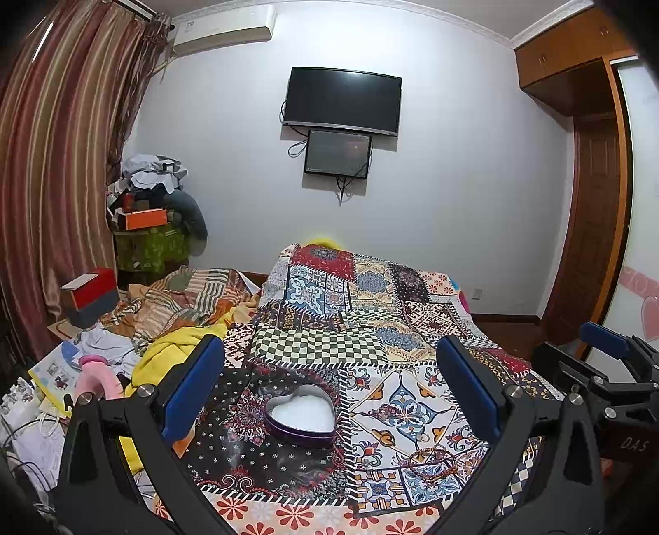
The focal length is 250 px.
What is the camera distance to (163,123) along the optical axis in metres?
1.424

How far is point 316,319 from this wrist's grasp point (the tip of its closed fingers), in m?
0.599

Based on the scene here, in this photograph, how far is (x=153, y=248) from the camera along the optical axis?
1264 mm

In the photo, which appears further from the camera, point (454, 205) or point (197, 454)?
point (454, 205)

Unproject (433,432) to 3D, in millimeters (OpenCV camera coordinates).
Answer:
(158, 255, 300)

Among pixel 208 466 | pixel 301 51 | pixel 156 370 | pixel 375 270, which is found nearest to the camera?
pixel 208 466

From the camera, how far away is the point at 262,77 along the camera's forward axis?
4.439ft

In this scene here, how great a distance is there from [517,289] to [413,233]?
3.780ft

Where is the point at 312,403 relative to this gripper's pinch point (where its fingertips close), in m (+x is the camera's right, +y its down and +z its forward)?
(-0.025, 0.165, 0.195)

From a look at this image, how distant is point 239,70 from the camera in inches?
52.33

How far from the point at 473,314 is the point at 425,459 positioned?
6.264 ft

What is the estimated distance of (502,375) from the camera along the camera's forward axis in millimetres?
369

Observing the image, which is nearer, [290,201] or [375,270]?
[375,270]

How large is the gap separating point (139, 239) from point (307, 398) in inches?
59.23

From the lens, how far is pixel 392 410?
1.151 ft

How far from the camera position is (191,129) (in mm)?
1456

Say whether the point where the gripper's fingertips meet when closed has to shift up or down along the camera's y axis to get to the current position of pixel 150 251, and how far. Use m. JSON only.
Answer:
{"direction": "up", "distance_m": 0.120}

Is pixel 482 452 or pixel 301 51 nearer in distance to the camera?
pixel 482 452

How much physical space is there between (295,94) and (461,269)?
1.696 meters

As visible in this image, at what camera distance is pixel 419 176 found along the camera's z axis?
1.538 m

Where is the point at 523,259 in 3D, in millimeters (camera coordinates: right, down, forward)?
(1626, -52, 1677)

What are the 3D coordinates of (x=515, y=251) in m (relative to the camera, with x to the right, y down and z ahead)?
(1.504, -0.111, 1.663)

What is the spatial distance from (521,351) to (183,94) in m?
3.247

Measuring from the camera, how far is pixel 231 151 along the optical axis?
151.7 centimetres

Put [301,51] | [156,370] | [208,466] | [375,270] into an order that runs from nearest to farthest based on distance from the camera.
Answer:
[208,466]
[156,370]
[375,270]
[301,51]

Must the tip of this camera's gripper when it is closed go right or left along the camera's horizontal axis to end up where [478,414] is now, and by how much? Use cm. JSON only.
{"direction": "right", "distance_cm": 5.2}

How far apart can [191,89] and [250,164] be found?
0.853 m
